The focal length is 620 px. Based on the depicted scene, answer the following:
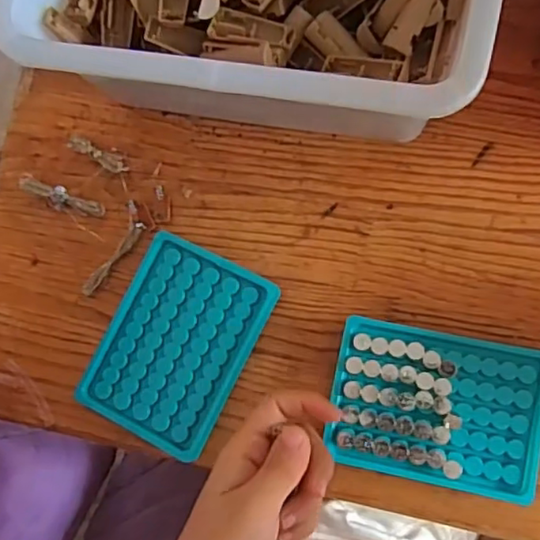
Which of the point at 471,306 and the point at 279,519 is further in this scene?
the point at 471,306

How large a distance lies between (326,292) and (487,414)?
13.2 cm

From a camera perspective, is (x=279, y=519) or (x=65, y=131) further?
(x=65, y=131)

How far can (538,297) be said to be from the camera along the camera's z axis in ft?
1.33

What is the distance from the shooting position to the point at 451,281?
419mm

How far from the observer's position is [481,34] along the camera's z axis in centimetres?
32.8

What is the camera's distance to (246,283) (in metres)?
0.42

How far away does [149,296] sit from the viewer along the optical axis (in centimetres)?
43.2

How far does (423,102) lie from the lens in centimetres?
33.2

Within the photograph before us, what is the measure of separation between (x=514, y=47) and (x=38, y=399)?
0.42m

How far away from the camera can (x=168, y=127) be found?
470 mm

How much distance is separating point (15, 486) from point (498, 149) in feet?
1.35

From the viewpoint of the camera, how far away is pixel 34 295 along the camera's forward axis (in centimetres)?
46.3

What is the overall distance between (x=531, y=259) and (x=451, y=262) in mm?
52

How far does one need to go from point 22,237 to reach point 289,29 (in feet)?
0.83

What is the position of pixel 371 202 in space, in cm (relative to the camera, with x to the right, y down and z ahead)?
(7.2, -4.7, 43.6)

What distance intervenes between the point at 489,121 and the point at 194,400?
0.28m

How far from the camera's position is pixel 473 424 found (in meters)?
0.38

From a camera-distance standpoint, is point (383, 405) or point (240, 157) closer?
point (383, 405)

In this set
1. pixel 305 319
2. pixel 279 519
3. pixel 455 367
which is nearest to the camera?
pixel 279 519

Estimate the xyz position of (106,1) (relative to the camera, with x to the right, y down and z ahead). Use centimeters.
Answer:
(-10.2, -16.8, 40.0)

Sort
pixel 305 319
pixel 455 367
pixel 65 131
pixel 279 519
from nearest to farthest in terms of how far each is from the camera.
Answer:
pixel 279 519 → pixel 455 367 → pixel 305 319 → pixel 65 131

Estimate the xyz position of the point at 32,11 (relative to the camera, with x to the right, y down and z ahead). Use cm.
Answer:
(-14.4, -15.6, 38.8)
